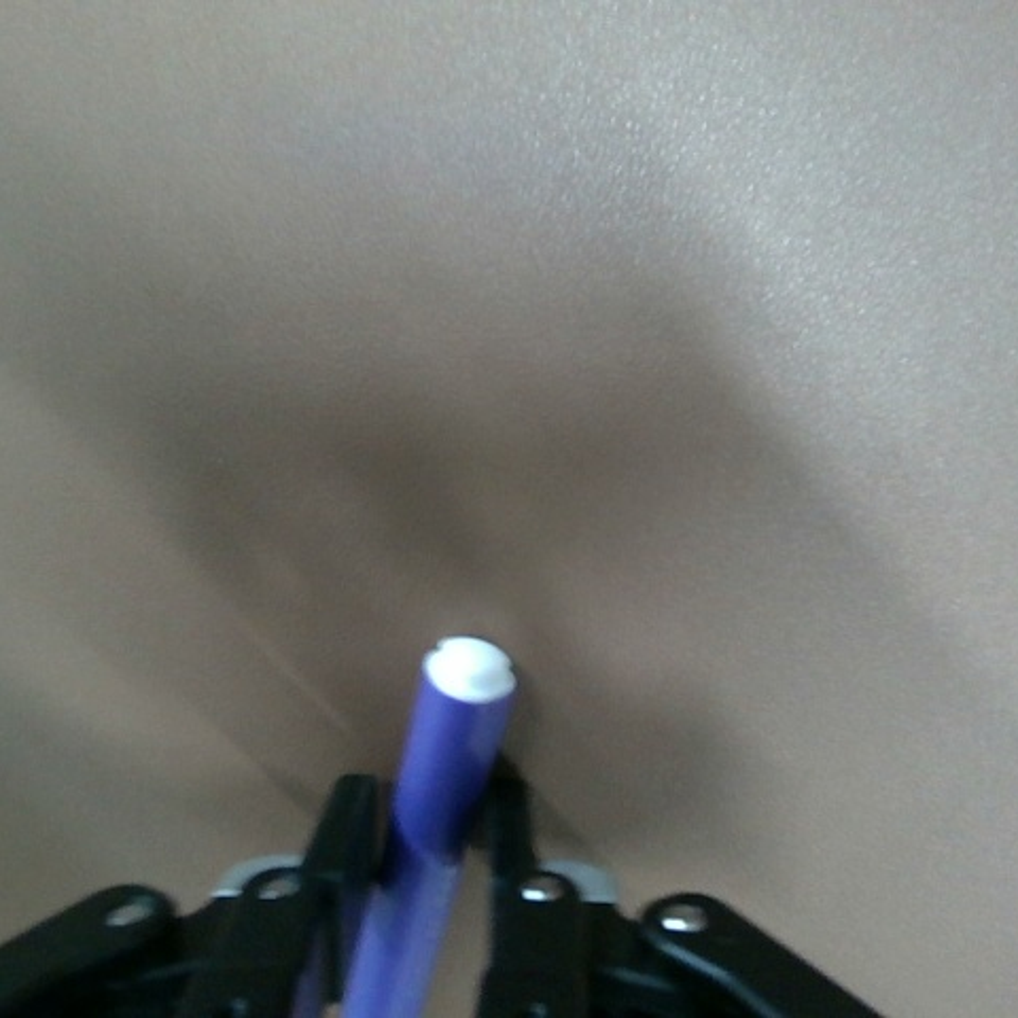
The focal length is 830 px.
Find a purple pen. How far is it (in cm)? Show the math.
Position in the image: (459, 722)
Edges: (391, 823), (466, 840)
Apparent span = sqrt((466 - 391)^2 + (840 - 823)^2) = 77 px
Actual span: about 1.4 cm
Distance from the camera = focal length * actual span / apparent span = 830 * 1.4 / 77 = 15.1 cm
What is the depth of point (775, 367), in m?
0.13
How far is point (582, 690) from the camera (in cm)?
14.6
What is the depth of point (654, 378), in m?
0.13
